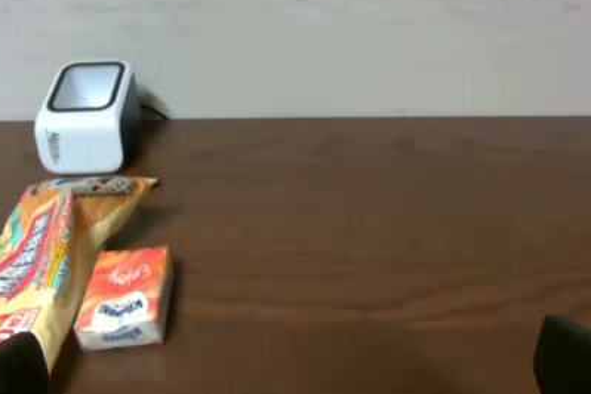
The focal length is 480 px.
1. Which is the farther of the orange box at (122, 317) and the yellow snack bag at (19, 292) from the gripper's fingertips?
The yellow snack bag
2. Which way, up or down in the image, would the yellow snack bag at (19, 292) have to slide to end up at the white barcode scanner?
Up
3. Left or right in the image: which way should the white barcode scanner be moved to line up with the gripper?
Right
